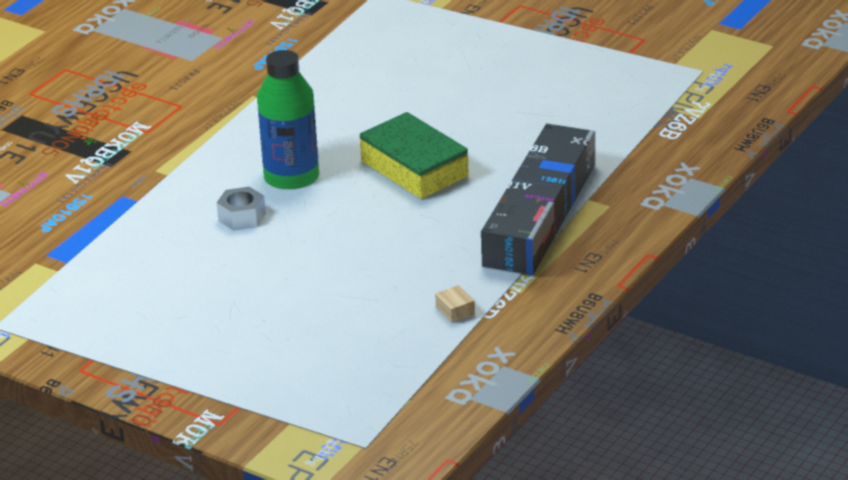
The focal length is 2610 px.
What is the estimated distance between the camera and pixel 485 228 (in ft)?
7.546

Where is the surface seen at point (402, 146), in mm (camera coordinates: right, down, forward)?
(-20, -87, 2431)

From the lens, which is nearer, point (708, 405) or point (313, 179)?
point (313, 179)

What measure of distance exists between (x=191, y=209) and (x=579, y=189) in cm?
35.9

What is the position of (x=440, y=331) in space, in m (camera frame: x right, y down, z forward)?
(0.014, 0.078, 2.242)

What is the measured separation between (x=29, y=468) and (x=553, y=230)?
108.7 centimetres

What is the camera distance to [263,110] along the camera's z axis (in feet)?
7.868

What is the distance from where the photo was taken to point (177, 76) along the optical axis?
262.0 cm

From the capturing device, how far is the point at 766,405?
3.251 m

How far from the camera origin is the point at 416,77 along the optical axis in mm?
2597

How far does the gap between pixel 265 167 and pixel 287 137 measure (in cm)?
4.8

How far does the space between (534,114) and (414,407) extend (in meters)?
0.469

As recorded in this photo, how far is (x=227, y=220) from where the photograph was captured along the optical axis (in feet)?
7.820

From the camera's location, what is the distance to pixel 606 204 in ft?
7.866

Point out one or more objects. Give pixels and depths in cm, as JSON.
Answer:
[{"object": "sponge", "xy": [414, 155], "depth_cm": 241.8}, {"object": "nut", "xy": [241, 208], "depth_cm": 237.6}]

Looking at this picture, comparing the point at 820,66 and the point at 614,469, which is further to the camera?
the point at 614,469

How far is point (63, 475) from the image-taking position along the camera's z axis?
10.466 ft

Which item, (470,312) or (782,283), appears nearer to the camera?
(470,312)
